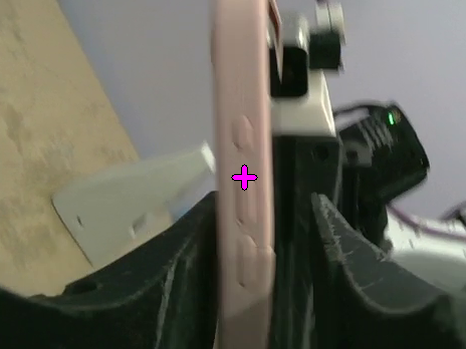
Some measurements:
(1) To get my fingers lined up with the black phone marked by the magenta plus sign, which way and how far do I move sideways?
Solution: Left: 3 mm.
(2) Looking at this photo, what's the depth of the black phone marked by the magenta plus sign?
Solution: About 103 mm.
